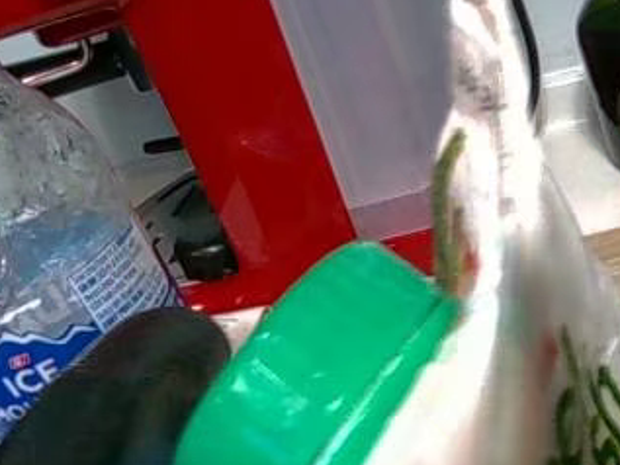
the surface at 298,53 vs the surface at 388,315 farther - the surface at 298,53
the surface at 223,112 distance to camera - 33.2 centimetres
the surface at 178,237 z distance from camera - 43.2 centimetres
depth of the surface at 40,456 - 6.8 centimetres
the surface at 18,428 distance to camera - 7.2 centimetres
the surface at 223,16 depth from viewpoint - 31.4 centimetres
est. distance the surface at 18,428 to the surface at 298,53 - 26.6 centimetres
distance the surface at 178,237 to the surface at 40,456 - 36.8 centimetres
